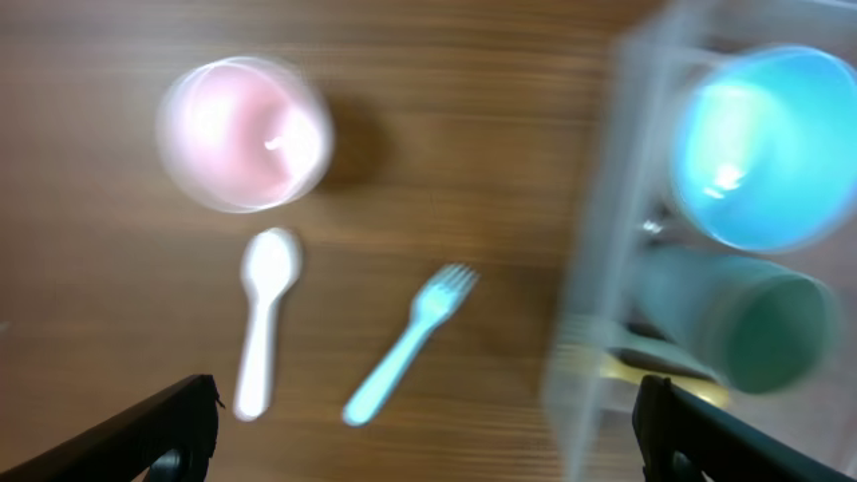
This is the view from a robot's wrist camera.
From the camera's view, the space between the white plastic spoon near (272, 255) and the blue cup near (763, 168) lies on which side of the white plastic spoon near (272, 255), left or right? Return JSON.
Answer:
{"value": "right"}
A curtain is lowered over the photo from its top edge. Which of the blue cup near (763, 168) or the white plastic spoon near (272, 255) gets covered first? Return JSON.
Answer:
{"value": "the blue cup"}
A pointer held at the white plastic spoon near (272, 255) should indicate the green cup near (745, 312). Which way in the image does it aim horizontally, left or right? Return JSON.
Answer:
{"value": "right"}
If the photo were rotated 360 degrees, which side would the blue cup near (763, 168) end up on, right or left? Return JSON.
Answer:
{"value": "right"}
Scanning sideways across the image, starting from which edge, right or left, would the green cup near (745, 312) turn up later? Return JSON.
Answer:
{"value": "left"}
